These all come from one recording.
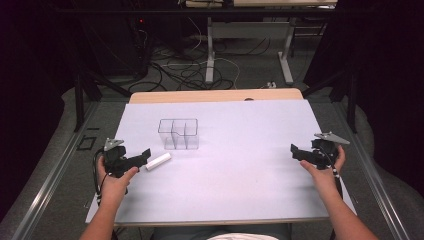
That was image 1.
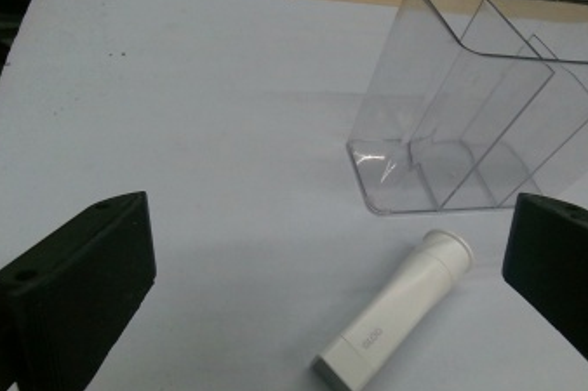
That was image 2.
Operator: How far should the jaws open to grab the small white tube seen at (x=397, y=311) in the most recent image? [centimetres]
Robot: 2.0 centimeters.
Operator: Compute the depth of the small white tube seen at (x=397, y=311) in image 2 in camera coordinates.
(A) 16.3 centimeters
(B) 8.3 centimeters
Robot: (A)
